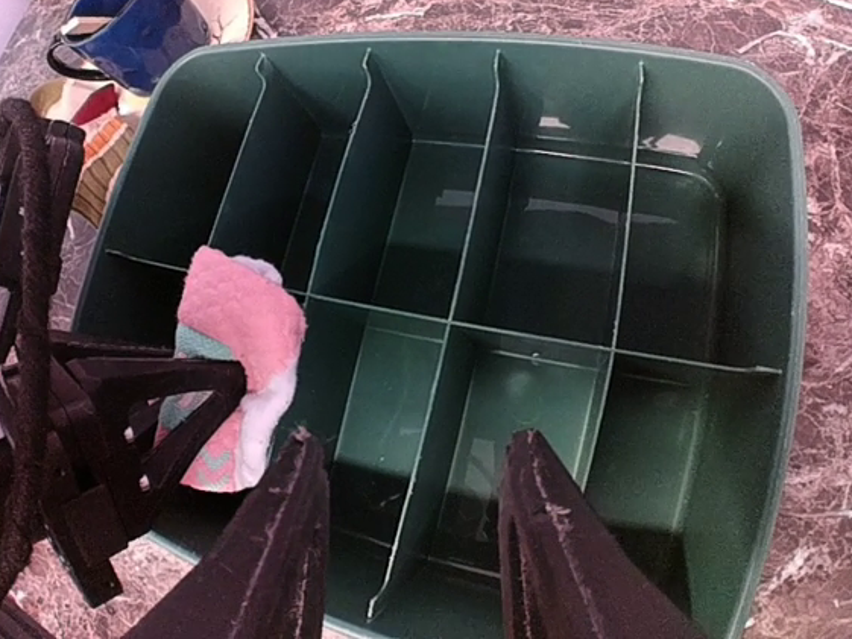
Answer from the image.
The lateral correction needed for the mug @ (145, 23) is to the left.
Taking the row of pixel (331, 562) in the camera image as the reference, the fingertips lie above it.
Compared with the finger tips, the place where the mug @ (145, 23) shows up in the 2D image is higher.
